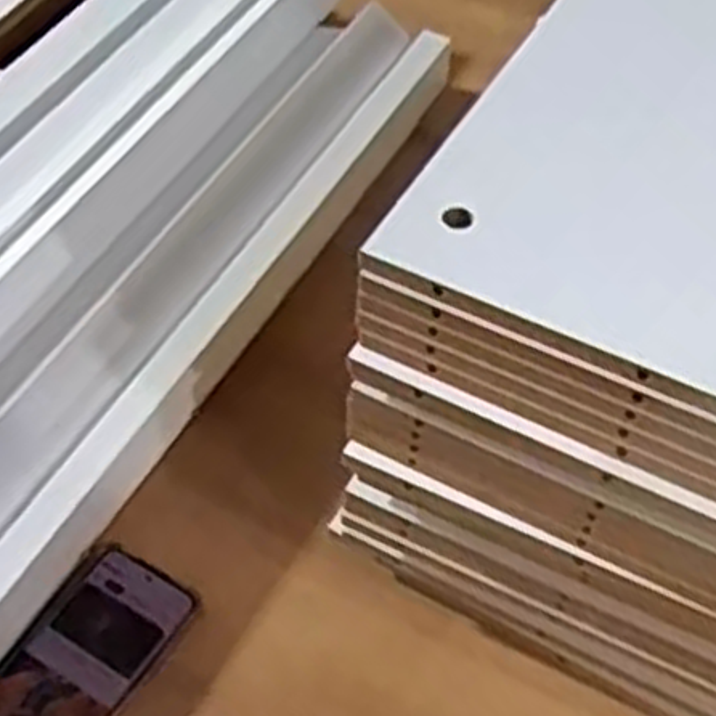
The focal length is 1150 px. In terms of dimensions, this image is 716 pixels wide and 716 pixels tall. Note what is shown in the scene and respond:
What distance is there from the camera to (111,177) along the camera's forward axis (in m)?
0.847

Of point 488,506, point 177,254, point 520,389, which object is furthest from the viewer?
point 177,254

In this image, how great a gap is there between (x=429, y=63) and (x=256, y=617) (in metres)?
0.506

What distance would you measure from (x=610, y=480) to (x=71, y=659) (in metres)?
0.347

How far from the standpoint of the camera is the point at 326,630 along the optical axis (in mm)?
704

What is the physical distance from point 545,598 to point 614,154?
24.5cm

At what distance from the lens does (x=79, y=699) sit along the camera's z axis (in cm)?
66.6

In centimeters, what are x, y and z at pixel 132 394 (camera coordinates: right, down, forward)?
(-14.6, 2.3, 73.2)

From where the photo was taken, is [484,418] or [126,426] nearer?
[484,418]

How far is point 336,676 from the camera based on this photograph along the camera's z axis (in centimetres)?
68.8

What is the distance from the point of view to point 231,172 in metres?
0.865

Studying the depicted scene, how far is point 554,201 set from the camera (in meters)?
0.605

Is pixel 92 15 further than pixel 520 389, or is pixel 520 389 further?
pixel 92 15

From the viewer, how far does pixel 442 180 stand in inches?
22.10

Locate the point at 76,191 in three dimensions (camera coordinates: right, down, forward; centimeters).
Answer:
(-20.6, -12.2, 83.3)

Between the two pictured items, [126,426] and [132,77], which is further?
[132,77]

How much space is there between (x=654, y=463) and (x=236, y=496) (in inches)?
12.87

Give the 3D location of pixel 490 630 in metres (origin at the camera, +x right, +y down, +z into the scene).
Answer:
(0.083, 0.170, 0.715)

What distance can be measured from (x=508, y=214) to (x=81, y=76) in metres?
0.490

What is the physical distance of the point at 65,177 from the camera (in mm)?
843

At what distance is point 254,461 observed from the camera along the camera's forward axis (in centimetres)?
78.3

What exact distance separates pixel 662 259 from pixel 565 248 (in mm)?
69

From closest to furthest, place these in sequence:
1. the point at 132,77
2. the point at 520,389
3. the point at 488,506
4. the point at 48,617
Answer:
the point at 520,389, the point at 488,506, the point at 48,617, the point at 132,77
